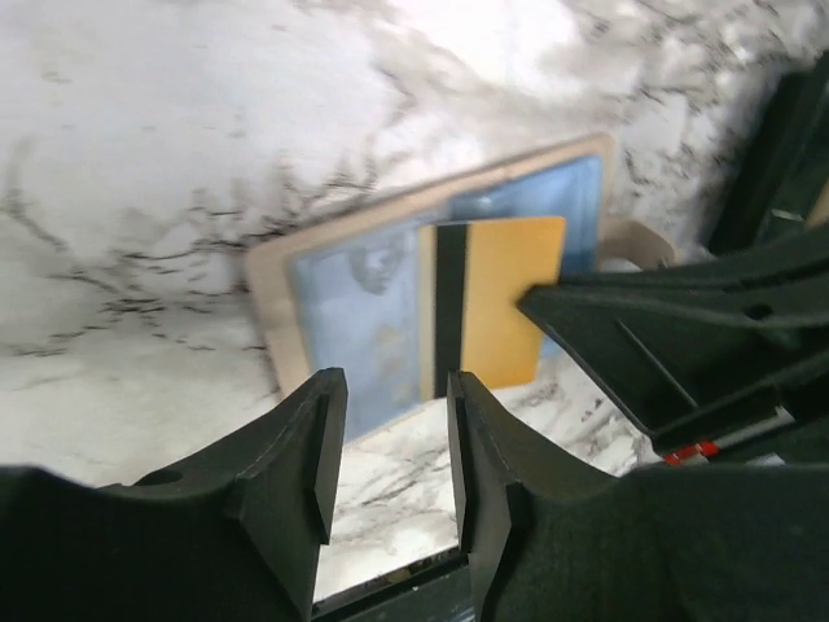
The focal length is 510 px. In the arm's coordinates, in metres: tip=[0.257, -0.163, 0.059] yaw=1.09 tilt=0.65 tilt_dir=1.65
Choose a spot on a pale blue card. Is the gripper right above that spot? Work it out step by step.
Pale blue card: at (358, 281)
Where the gripper would land: (336, 320)
Offset right in the image ≈ 0.008 m
Offset up in the image ≈ 0.013 m
Image right, in the arm's axes = (cos(yaw), sin(yaw)) = (cos(1.09), sin(1.09)) = (0.462, 0.887)
Image up, in the arm's axes = (-sin(yaw), cos(yaw)) = (-0.887, 0.462)
Move = offset right × image right + offset up × image up = 0.008 × (0.462, 0.887) + 0.013 × (-0.887, 0.462) = (-0.008, 0.013) m
New position = tip + move = (0.257, -0.163) + (-0.008, 0.013) = (0.249, -0.150) m
Distance to move = √((-0.008)² + 0.013²) = 0.015 m
Lined up (within 0.02 m)? 0.015 < 0.02, so yes
